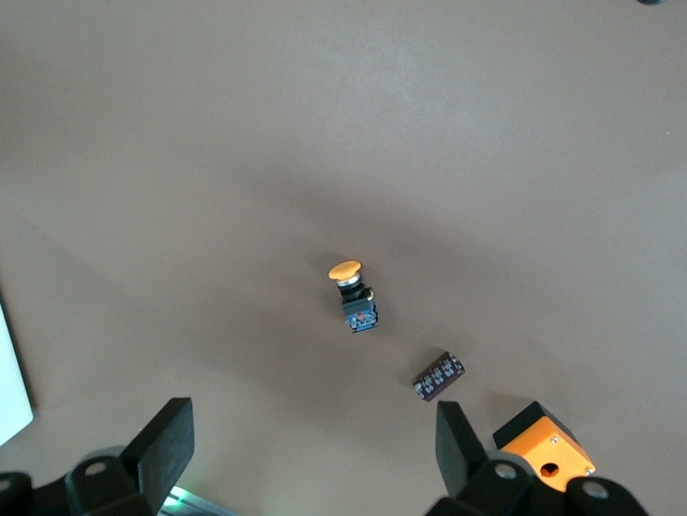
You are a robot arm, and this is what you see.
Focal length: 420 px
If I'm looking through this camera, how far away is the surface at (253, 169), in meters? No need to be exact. 0.48 meters or so.
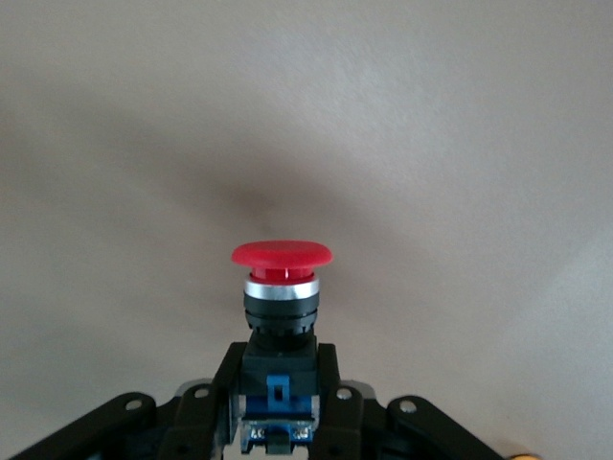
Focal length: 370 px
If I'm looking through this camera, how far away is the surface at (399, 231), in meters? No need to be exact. 0.25 meters or so.
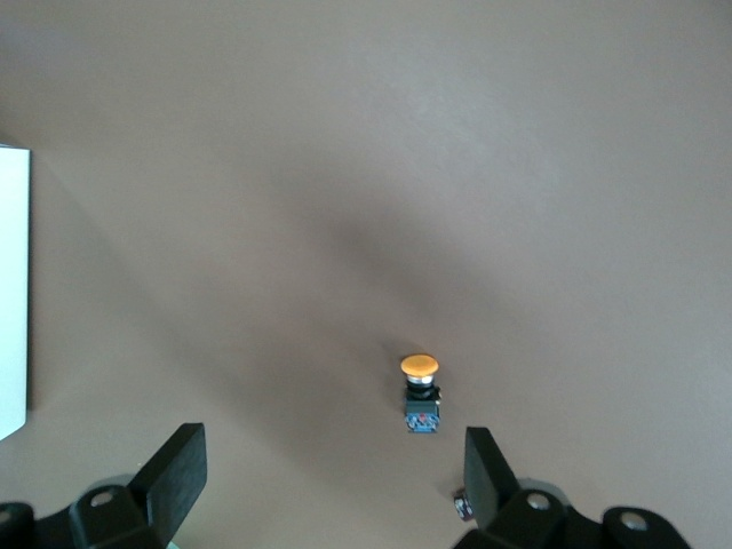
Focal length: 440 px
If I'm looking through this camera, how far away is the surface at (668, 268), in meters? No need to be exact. 0.43 meters or so.
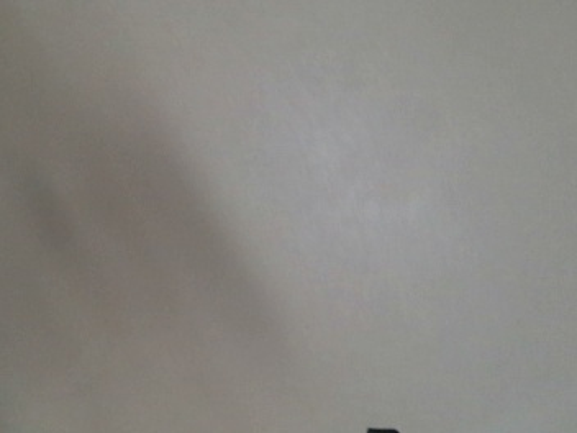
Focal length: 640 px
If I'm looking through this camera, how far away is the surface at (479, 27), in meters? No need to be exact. 0.46 meters or so.
